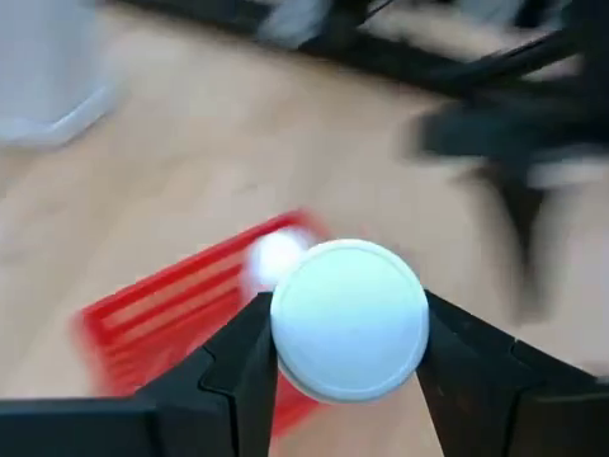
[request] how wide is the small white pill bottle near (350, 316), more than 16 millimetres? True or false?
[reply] true
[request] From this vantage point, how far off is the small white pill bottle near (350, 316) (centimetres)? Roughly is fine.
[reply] 9 centimetres.
